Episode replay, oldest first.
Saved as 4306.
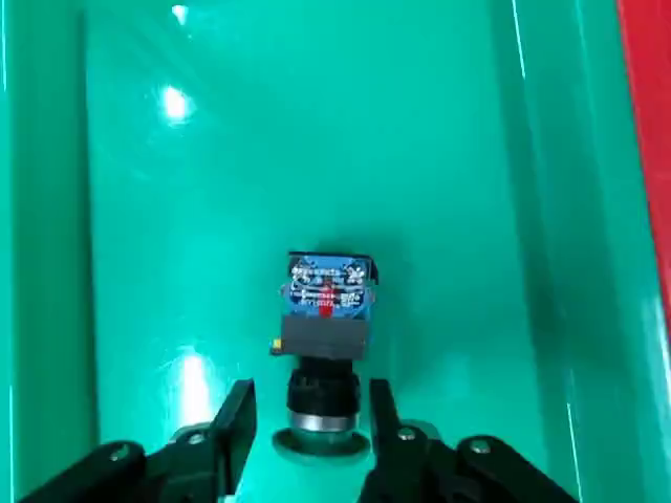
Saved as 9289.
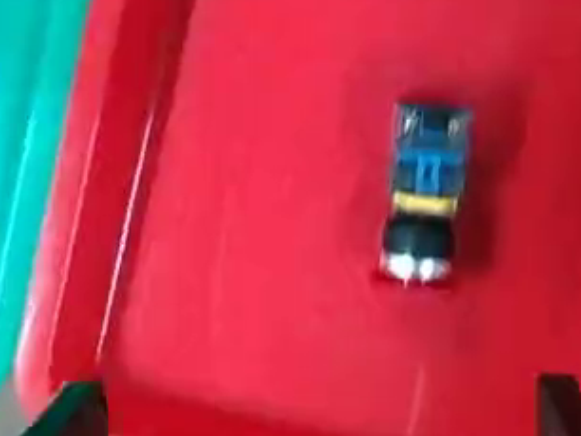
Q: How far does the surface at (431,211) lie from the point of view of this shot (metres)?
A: 0.271
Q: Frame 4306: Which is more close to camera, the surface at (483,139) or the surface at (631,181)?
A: surface at (631,181)
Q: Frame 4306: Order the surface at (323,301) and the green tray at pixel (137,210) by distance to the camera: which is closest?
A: surface at (323,301)
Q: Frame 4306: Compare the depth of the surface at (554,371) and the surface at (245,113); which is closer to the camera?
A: surface at (554,371)
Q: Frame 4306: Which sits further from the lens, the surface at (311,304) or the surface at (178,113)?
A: surface at (178,113)
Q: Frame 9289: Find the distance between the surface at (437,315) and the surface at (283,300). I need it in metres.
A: 0.066
